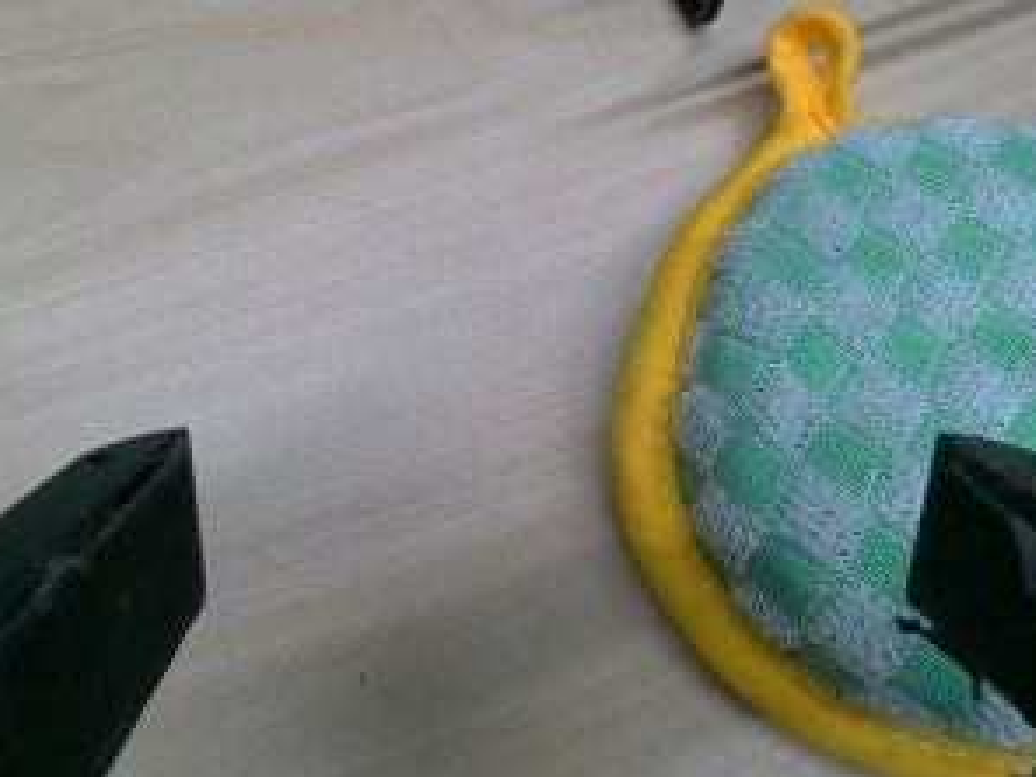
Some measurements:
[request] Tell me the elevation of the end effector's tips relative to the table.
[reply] About 2.9 centimetres
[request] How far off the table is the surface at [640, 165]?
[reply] About 0.0 centimetres
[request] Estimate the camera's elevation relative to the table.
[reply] About 13.9 centimetres
